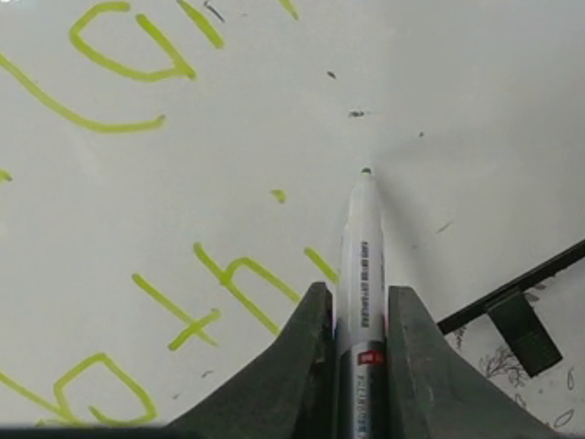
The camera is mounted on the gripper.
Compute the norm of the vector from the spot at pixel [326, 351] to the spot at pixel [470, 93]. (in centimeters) ~12.7 centimeters
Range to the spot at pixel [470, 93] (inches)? ~8.4 inches
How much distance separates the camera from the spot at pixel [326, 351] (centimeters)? ~11.0 centimeters
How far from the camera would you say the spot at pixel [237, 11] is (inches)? ~8.0 inches
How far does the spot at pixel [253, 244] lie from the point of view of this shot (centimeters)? ~23.5 centimeters
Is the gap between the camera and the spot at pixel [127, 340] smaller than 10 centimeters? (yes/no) No
